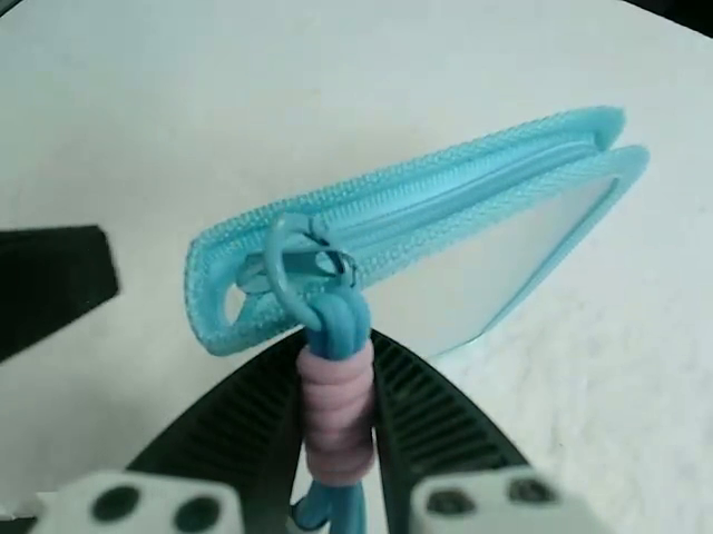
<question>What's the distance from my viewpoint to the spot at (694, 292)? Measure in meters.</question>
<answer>I'd estimate 0.311 m.</answer>
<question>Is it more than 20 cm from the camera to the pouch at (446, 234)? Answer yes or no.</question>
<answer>no</answer>
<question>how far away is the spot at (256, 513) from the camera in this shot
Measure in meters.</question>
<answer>Looks like 0.080 m.</answer>
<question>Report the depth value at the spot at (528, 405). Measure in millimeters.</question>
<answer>That's 294 mm.</answer>
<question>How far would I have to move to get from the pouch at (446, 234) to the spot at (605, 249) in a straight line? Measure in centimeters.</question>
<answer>About 23.8 cm apart.</answer>
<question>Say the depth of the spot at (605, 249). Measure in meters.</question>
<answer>Approximately 0.327 m.</answer>
